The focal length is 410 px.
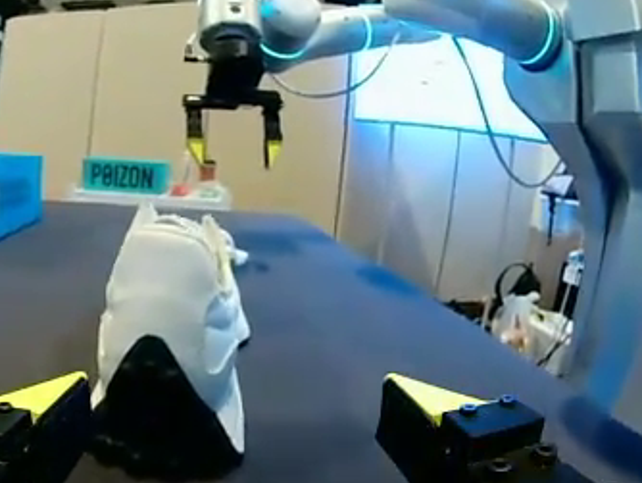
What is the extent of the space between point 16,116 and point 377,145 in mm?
2375

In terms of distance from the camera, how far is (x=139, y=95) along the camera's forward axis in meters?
2.190

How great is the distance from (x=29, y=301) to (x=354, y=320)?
0.345 m

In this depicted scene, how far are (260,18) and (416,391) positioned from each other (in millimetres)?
572

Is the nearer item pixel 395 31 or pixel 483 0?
pixel 483 0

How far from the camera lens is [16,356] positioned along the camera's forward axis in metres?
0.231

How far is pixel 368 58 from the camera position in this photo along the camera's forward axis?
83.10 inches

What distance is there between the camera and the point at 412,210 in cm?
252.8

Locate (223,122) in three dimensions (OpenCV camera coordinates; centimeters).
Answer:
(-52.8, -66.8, 215.4)

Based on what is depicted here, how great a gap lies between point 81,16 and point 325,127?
1.778m

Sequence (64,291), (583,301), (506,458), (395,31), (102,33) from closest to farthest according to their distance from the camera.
1. (506,458)
2. (64,291)
3. (583,301)
4. (395,31)
5. (102,33)

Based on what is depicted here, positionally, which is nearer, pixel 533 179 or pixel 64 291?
pixel 64 291

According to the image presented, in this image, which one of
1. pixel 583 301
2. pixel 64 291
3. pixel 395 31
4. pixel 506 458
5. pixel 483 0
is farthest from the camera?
pixel 395 31

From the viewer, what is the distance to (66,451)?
79 mm

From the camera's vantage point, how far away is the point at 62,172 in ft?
7.218

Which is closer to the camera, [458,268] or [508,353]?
[508,353]

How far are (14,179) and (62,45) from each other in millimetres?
2205

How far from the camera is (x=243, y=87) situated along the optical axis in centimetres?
50.8

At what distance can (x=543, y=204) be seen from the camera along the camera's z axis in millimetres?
2778

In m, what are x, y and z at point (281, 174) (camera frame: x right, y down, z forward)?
(-0.219, -0.381, 2.280)

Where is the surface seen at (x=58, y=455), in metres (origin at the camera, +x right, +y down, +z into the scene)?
(-0.060, 0.054, 0.074)

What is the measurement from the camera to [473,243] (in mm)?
2697

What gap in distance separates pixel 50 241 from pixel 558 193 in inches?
118.62
